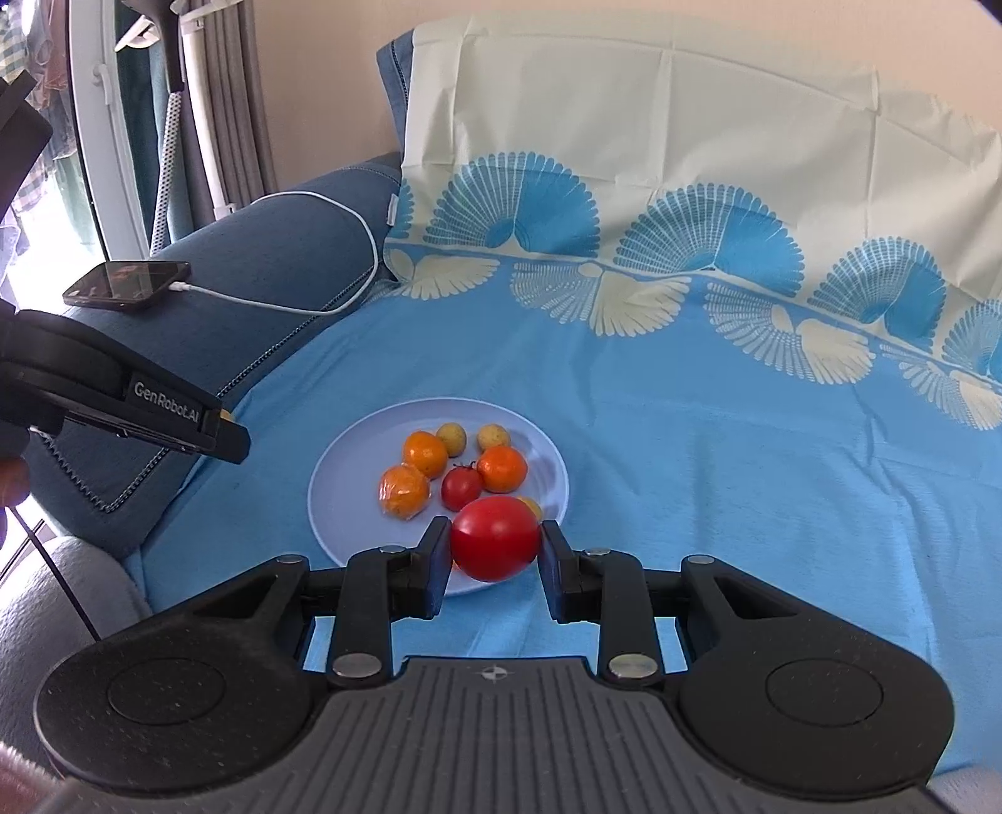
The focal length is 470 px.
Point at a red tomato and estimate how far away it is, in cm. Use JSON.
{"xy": [464, 484], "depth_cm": 33.7}
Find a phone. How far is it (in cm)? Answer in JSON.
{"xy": [116, 283], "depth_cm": 32.7}
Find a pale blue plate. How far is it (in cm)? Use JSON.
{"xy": [349, 521], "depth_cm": 33.1}
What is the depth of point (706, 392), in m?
0.45
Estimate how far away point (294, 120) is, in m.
0.83
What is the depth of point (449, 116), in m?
0.58
